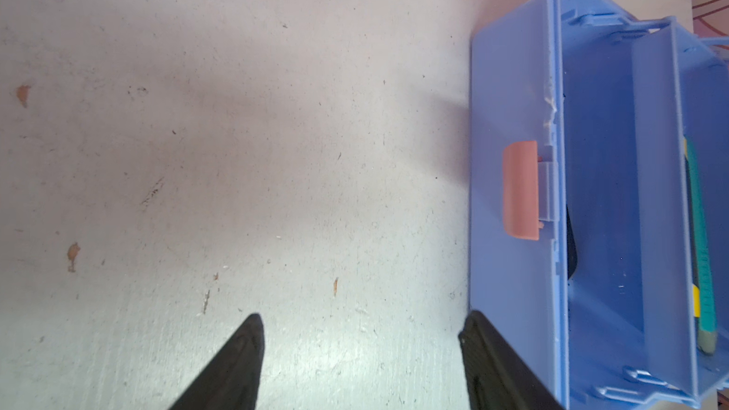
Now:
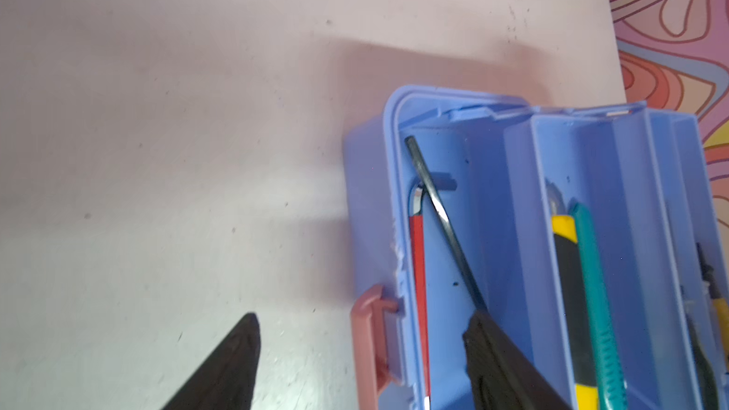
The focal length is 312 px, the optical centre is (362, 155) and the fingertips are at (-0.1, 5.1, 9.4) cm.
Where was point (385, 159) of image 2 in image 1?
[545, 25]
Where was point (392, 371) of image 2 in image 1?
[537, 209]
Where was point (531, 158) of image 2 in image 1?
[668, 67]
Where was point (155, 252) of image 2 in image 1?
[328, 77]
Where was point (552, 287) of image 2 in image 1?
[679, 197]
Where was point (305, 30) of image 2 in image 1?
out of view
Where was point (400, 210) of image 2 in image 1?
[556, 71]
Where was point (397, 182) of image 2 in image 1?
[555, 45]
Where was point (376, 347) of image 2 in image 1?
[533, 181]
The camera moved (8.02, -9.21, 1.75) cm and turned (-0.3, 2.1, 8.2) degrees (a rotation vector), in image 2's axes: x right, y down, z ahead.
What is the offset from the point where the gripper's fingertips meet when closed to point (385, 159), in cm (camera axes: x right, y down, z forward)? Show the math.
Match in image 1: (545, 25)
Lens distortion: small
Corrected for the turn = (545, 25) rotated by (0.3, -2.1, -8.2) degrees = (510, 2)
Shift in y = 2 - 159 = -157 px
Pixels from centre = 2 - 155 = -153 px
Depth = (focal length × move down - pixels from centre × move ahead) / shift = (312 × (-9.21) - (-153) × 1.75) / (-157) = (-2873.52 - (-267.75)) / (-157) = -2605.77 / (-157) = 16.6 cm
Right of the camera = (x - centre x) × depth / focal length = (385 - 362) × 16.6 / 312 = 1.2 cm
Down from the camera = (y - centre y) × depth / focal length = (159 - 155) × 16.6 / 312 = 0.2 cm
Offset = (right, down, depth) - fingertips = (1.2, 0.2, 16.6) - (-0.1, 5.1, 9.4) = (1.3, -4.9, 7.2) cm
Would closing now pinch that exact spot? no
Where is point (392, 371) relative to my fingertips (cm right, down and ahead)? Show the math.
Match in image 1: (537, 209)
Lens distortion: small
Corrected for the turn = (537, 209) rotated by (0.3, -2.1, -8.2) degrees = (528, 182)
Shift in y = 182 - 371 = -189 px
Pixels from centre = 182 - 155 = 27 px
Depth = (focal length × move down - pixels from centre × move ahead) / shift = (312 × (-9.21) - 27 × 1.75) / (-189) = (-2873.52 - 47.25) / (-189) = -2920.77 / (-189) = 15.5 cm
Right of the camera ≈ 1.5 cm
Down from the camera ≈ 10.1 cm
Offset = (right, down, depth) - fingertips = (1.5, 10.1, 15.5) - (-0.1, 5.1, 9.4) = (1.6, 5.0, 6.1) cm
Would closing now pinch that exact spot? no
